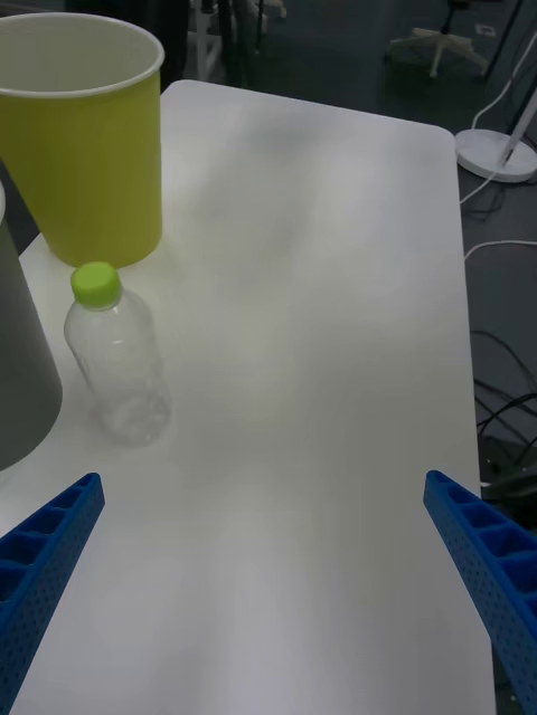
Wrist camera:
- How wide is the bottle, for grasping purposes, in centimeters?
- roughly 6.0 cm
